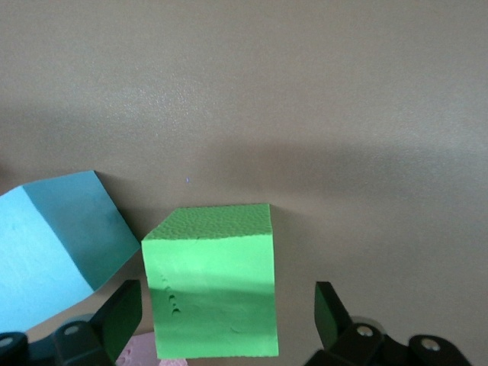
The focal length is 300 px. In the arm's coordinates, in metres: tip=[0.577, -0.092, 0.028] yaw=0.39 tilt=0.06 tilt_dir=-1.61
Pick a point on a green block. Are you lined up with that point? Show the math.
Green block: at (209, 262)
Spot straight below the gripper: (227, 298)
Gap right in the image ≈ -0.006 m
Gap up in the image ≈ 0.031 m
Image right, in the arm's axes = (cos(yaw), sin(yaw)) = (cos(0.39), sin(0.39)) = (0.925, 0.380)
Image up, in the arm's axes = (-sin(yaw), cos(yaw)) = (-0.380, 0.925)
Move = gap right × image right + gap up × image up = -0.006 × (0.925, 0.380) + 0.031 × (-0.380, 0.925) = (-0.017, 0.026) m
New position = tip + move = (0.577, -0.092) + (-0.017, 0.026) = (0.560, -0.066) m
Length of the move = √((-0.017)² + 0.026²) = 0.031 m
Lined up (within 0.02 m)? 0.031 ≥ 0.02, so no
